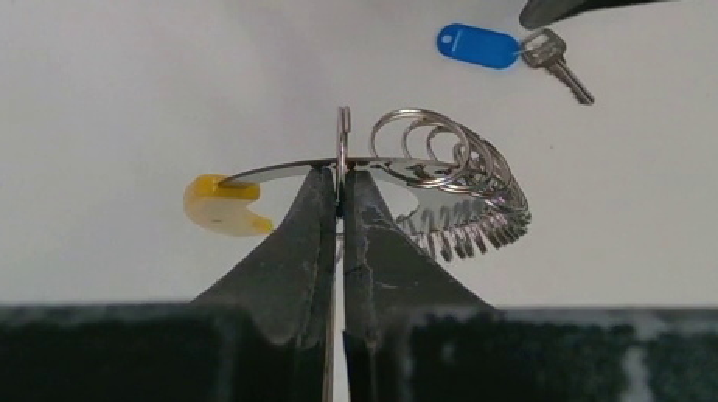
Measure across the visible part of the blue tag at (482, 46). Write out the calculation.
Physical span ≈ 4.8 cm
Endpoints: (437, 37), (517, 54)
Span in the image = √((517 - 437)² + (54 - 37)²) = 82 px
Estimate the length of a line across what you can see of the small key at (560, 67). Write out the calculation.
Physical span ≈ 5.3 cm
Endpoints: (528, 35), (594, 101)
Span in the image = √((594 - 528)² + (101 - 35)²) = 93 px
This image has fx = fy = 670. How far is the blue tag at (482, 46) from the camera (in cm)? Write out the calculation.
Distance from the camera = focal length × physical span / span in the image = 670 × 4.8 / 82 = 39.2 cm
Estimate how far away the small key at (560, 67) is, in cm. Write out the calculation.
Distance from the camera = focal length × physical span / span in the image = 670 × 5.3 / 93 = 38.2 cm
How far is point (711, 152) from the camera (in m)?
0.346
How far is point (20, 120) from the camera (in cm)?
44.6
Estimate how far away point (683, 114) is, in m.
0.356
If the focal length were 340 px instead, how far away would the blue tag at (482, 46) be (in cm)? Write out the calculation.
Distance from the camera = focal length × physical span / span in the image = 340 × 4.8 / 82 = 19.9 cm
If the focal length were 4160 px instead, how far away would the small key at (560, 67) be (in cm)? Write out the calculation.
Distance from the camera = focal length × physical span / span in the image = 4160 × 5.3 / 93 = 237.1 cm
